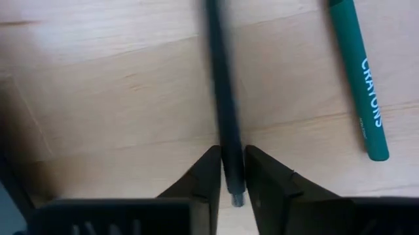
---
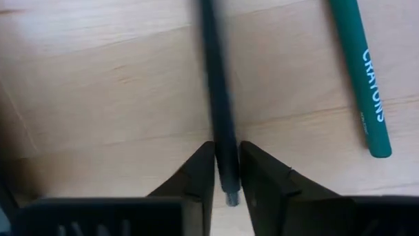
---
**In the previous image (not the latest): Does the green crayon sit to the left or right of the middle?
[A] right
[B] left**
A

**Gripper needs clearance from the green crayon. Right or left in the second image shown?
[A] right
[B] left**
B

